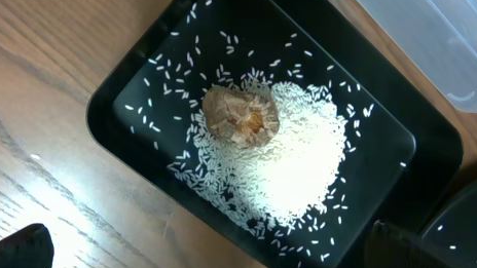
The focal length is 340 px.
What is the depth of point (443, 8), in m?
0.241
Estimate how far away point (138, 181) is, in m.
0.268
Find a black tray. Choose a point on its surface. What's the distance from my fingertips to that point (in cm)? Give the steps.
Where the fingertips would meet: pixel (206, 239), depth ≈ 9.5 cm
Black tray: pixel (263, 11), depth ≈ 28.3 cm
Ahead = object depth - fingertip depth = 28.3 - 9.5 = 18.8 cm
Right of the fingertips ≈ 4.6 cm
Down from the fingertips ≈ -12.7 cm
Total distance = √(ahead² + right² + down²) = √(18.8² + 4.6² + (-12.7)²) = 23.1 cm
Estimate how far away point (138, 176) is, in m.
0.267
